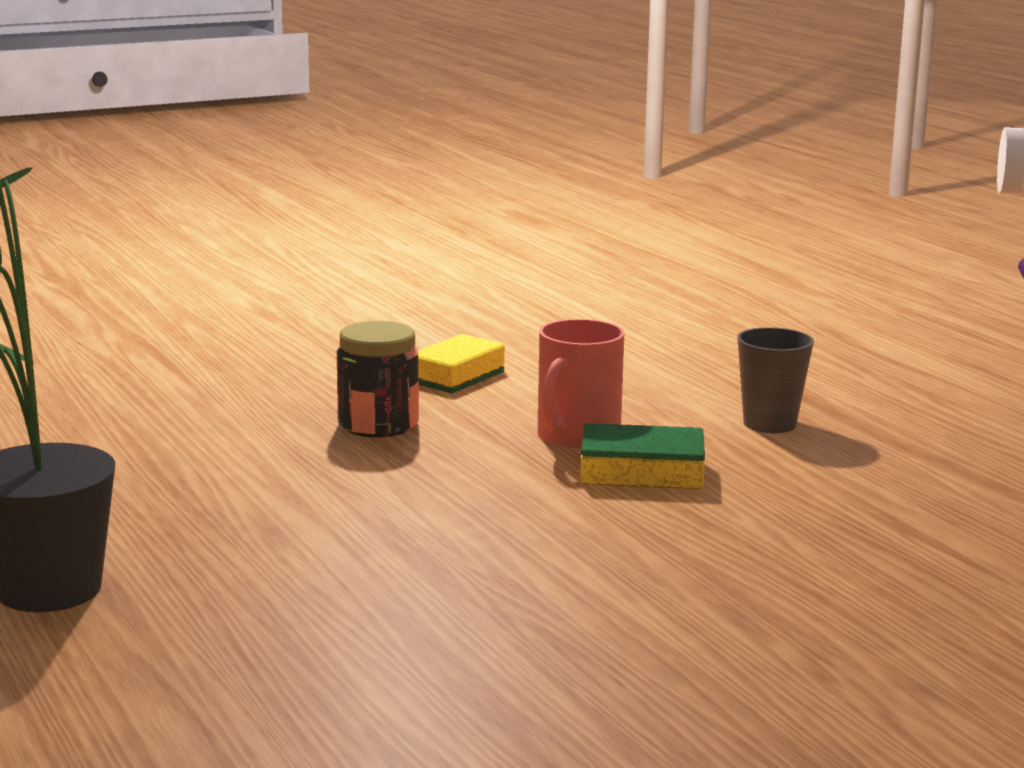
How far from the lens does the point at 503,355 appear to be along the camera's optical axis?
6.065ft

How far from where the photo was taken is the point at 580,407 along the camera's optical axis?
163.7cm

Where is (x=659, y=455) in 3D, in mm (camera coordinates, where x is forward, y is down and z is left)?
(1550, 63, -130)

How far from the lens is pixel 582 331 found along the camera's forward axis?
5.554 ft

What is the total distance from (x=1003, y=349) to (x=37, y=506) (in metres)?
1.127

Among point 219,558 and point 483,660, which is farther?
point 219,558

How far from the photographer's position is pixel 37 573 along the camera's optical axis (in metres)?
1.298

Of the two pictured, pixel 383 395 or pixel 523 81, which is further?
pixel 523 81

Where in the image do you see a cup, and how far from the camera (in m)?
[773,376], 1.668 m

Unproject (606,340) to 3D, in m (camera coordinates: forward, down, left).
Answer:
(1.686, -0.042, -0.090)

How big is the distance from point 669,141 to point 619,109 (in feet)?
1.011

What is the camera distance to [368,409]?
1.654 meters

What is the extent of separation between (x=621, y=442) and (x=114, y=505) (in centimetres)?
44.6

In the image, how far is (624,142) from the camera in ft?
9.923

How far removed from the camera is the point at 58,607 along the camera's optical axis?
1.317 metres

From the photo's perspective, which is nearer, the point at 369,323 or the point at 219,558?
the point at 219,558

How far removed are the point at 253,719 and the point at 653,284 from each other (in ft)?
3.693

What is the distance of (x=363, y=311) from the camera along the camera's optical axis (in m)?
2.058
